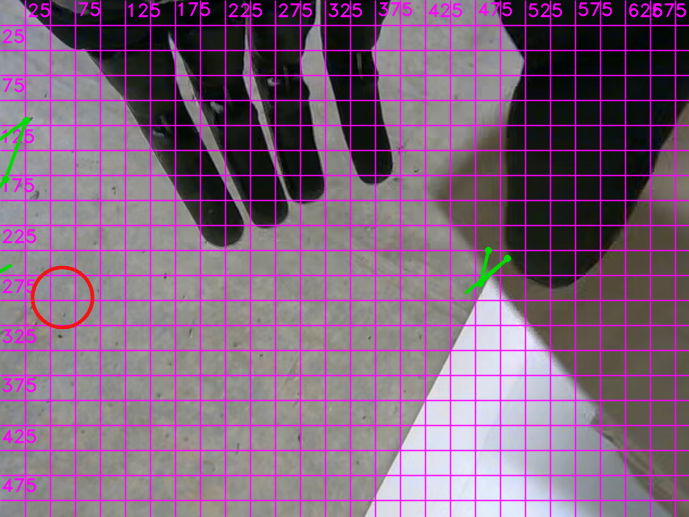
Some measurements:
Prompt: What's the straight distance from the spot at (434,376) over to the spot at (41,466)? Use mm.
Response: 418 mm.

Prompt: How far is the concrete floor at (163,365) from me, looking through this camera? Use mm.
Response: 450 mm.

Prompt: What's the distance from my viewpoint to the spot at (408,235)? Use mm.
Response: 500 mm.

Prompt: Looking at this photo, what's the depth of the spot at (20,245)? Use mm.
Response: 456 mm.

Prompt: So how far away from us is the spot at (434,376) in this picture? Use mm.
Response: 475 mm.

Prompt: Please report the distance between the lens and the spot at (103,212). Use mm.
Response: 471 mm.

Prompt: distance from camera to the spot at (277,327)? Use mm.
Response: 468 mm.

